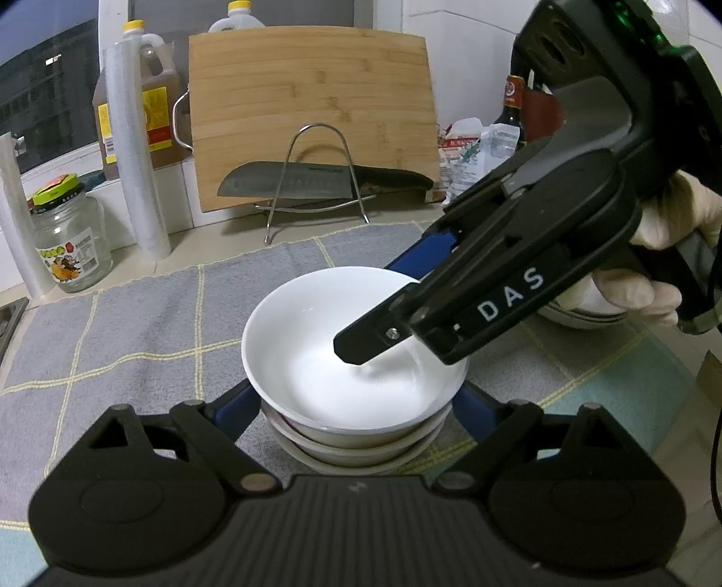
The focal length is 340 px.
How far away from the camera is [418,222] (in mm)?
481

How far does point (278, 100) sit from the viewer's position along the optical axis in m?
0.371

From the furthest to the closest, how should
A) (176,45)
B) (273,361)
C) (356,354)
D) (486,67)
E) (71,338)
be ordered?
(486,67) → (176,45) → (71,338) → (273,361) → (356,354)

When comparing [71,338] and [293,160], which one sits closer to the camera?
[71,338]

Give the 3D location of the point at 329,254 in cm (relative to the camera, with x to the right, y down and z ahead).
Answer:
(-3.5, -6.0, 40.6)

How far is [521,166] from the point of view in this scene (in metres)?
0.135

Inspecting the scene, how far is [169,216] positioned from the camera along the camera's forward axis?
448mm

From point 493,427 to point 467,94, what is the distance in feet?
2.080

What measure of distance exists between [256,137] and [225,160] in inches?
1.92

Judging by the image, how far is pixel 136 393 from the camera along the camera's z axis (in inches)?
9.08

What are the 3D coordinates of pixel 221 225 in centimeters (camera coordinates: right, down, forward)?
(-21.0, -11.9, 47.9)

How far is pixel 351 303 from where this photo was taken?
201mm

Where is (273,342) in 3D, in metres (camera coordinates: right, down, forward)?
(-0.045, 0.021, 0.177)

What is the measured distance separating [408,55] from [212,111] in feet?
0.985

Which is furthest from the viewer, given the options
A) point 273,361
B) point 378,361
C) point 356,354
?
point 378,361

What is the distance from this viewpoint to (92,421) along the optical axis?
0.658ft

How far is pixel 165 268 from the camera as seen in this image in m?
0.387

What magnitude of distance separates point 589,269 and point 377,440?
0.322 feet

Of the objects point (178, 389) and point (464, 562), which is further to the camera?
point (178, 389)

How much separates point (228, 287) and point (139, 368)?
0.135 metres

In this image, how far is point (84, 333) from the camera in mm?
281

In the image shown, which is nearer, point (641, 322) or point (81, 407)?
point (81, 407)

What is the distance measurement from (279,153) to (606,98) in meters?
0.389
